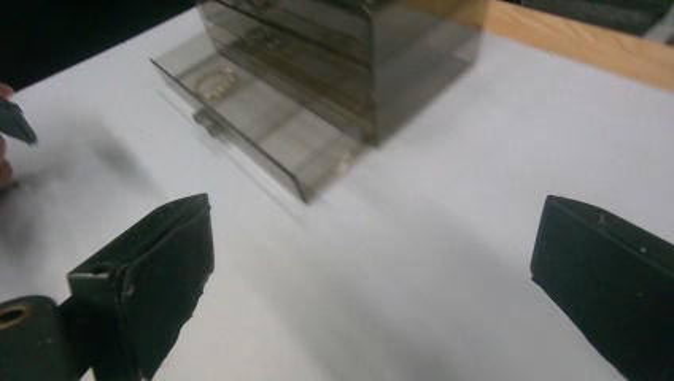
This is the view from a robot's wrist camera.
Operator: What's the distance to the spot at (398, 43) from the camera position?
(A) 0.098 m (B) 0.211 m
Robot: B
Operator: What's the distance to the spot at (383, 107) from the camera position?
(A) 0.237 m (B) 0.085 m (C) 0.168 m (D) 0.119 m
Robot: A
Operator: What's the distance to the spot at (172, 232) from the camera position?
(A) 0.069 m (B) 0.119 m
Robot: A
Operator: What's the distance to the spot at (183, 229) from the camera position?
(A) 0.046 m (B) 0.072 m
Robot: B
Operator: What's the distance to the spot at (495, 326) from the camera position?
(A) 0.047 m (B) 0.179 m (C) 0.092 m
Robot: B
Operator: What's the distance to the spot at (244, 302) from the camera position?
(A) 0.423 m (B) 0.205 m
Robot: B
